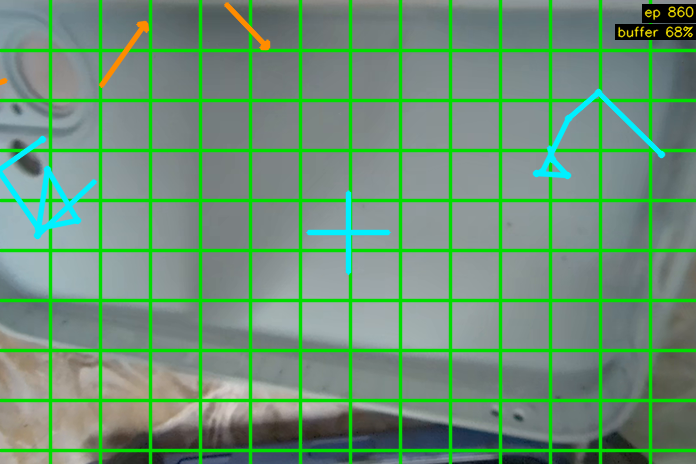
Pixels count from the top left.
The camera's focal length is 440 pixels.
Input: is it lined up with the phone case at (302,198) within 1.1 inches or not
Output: No
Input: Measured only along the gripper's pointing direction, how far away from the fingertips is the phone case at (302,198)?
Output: 0.6 inches
